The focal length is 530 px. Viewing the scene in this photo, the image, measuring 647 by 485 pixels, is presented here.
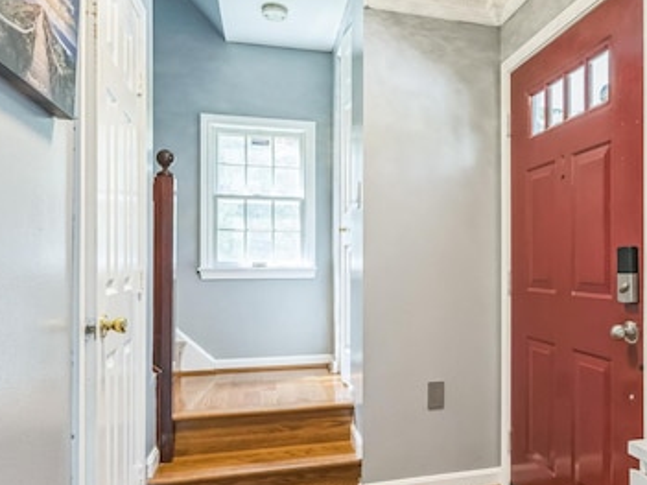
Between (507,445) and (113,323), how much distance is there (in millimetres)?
1843

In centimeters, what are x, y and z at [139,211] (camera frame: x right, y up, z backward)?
(-70, 11, -225)

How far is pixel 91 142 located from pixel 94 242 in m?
0.27

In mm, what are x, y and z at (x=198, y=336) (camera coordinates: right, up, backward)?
(-895, -714, -4090)

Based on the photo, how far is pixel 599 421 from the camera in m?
1.71

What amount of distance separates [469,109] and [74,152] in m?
1.77

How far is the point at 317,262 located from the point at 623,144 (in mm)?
2806

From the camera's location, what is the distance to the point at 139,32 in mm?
2306

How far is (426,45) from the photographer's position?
256cm

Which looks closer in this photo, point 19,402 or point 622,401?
point 19,402

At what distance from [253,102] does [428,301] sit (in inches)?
94.3

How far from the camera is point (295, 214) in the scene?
4.25 m

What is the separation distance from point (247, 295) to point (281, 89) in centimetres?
161

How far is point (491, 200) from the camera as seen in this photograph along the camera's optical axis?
256cm

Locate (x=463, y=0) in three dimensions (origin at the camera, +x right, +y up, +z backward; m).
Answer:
(0.70, 1.17, -2.57)

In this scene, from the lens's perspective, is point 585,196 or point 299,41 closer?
point 585,196

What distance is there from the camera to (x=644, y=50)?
61.3 inches

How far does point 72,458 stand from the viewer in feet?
4.79

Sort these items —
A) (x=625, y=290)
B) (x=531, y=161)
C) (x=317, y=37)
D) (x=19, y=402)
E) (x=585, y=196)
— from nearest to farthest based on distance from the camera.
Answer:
(x=19, y=402) < (x=625, y=290) < (x=585, y=196) < (x=531, y=161) < (x=317, y=37)

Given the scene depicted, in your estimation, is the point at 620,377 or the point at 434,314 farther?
the point at 434,314

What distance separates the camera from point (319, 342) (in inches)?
164

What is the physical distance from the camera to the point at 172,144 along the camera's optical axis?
13.6ft

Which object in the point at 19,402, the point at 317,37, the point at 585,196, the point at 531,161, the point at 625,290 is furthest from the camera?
the point at 317,37
